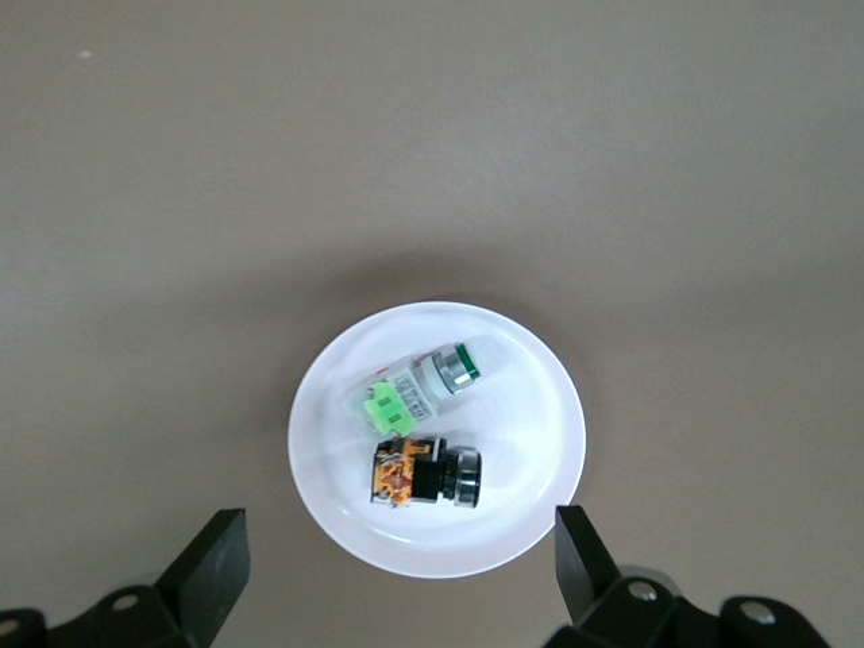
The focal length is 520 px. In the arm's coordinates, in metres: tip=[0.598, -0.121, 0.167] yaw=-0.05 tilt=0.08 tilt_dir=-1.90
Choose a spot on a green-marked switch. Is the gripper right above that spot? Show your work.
Green-marked switch: at (421, 385)
Spot straight below the gripper: (419, 382)
Gap right in the image ≈ 0.001 m
Gap up in the image ≈ -0.003 m
Image right, in the arm's axes = (cos(yaw), sin(yaw)) = (cos(-0.05), sin(-0.05)) = (0.999, -0.050)
Image up, in the arm's axes = (-sin(yaw), cos(yaw)) = (0.050, 0.999)
Move = gap right × image right + gap up × image up = 0.001 × (0.999, -0.050) + (-0.003) × (0.050, 0.999) = (0.001, -0.003) m
Target = tip + move = (0.598, -0.121) + (0.001, -0.003) = (0.599, -0.124) m
Distance to move = √(0.001² + (-0.003)²) = 0.003 m
Lined up (within 0.02 m)? 0.003 < 0.02, so yes
